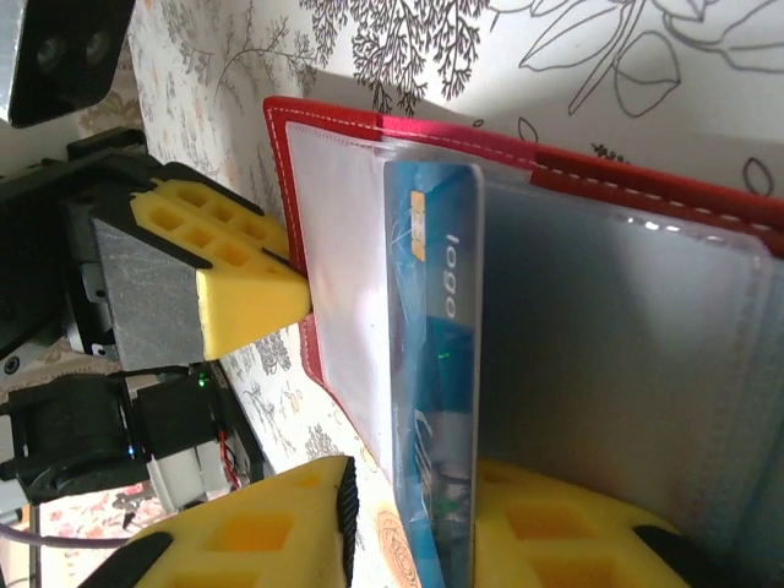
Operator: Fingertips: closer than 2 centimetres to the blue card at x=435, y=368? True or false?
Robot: false
